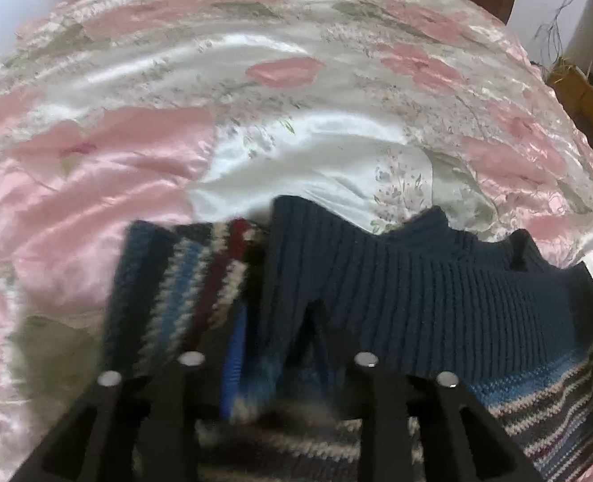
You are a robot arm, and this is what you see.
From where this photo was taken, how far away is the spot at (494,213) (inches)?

8

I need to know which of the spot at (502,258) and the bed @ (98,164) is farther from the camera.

spot at (502,258)

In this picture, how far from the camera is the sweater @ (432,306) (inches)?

6

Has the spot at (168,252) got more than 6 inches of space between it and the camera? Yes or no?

No.

